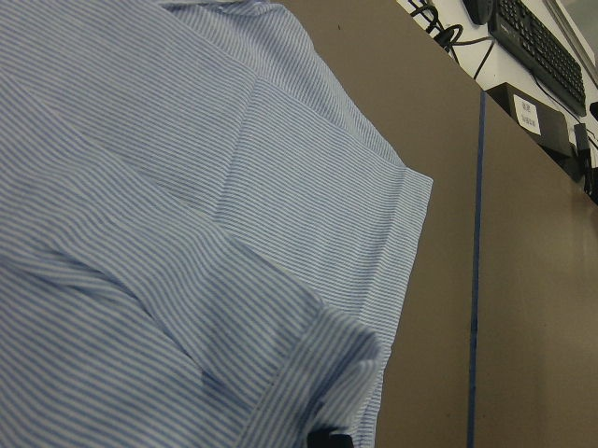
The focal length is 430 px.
What's the range from the camera to the spot at pixel <506, 243>? -> About 469 millimetres.
What's the range from the camera to the spot at pixel <279, 288>? -> About 200 millimetres.
What's the range from the camera to the spot at pixel <542, 211>? -> About 548 millimetres.
What's the range from the camera to the spot at pixel <304, 373>? -> About 175 millimetres.
What's the range from the camera to the spot at pixel <290, 134>? -> About 286 millimetres.
What's the range from the camera to the spot at pixel <558, 142>? -> About 736 millimetres.
